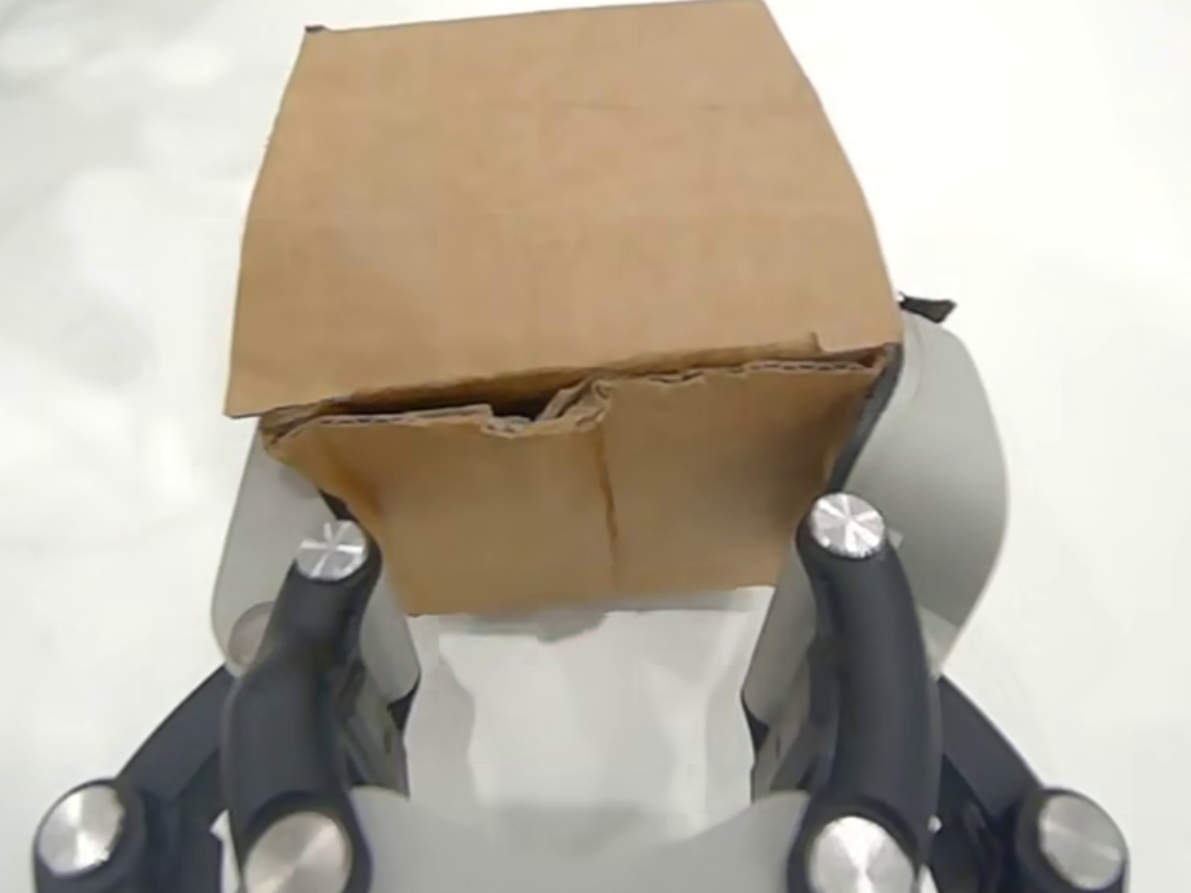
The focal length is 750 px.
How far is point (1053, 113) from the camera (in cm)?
24.7
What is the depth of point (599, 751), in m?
0.156
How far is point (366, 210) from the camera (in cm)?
10.5
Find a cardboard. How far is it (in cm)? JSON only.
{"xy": [565, 292], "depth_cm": 9.7}
